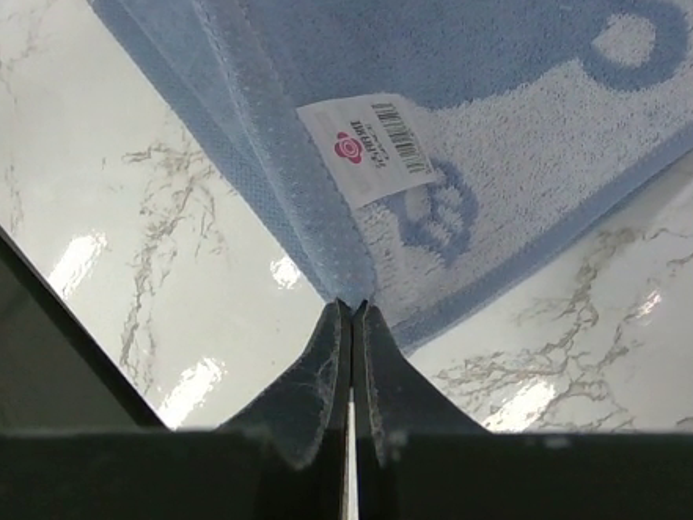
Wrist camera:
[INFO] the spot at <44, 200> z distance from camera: 0.343 m.
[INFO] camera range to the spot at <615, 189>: 0.220 m.
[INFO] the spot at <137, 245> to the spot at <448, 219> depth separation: 0.094 m.
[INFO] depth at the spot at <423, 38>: 0.231 m.
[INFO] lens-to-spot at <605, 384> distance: 0.240 m.
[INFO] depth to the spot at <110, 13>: 0.309 m.
